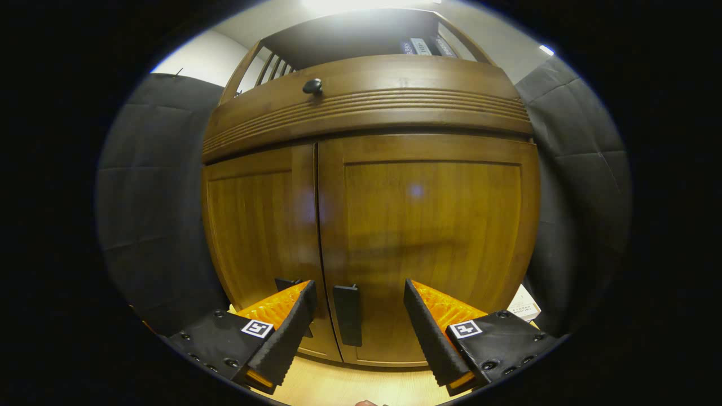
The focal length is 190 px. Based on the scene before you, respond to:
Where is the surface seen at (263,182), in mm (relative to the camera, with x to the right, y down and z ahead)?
(-134, -39, 219)

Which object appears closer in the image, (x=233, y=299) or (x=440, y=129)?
(x=440, y=129)

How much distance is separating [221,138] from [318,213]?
0.833 feet

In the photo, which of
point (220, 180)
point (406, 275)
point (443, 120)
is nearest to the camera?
point (443, 120)

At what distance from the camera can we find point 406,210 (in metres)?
0.183

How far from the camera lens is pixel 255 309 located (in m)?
0.084

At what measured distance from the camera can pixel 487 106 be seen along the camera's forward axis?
0.137 m

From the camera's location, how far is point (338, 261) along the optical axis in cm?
21.0

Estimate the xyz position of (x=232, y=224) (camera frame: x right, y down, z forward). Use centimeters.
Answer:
(-21.9, 3.3, 24.6)

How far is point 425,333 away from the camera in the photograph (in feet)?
0.251

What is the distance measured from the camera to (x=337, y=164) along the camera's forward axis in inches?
7.60

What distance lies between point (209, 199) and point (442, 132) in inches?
15.35

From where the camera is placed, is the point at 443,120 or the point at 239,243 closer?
the point at 443,120

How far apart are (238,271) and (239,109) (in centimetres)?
33.9

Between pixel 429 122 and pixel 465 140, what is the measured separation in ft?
0.143

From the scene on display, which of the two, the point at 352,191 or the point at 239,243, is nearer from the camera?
the point at 352,191

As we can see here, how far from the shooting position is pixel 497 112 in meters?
0.135

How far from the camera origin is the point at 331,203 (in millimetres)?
201

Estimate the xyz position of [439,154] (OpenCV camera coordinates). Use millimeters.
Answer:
(79, -61, 165)

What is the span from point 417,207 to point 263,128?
240 mm

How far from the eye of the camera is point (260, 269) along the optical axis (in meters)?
0.245

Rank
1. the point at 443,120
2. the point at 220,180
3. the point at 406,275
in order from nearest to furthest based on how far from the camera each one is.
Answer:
the point at 443,120 < the point at 406,275 < the point at 220,180

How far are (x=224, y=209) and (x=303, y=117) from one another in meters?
0.218
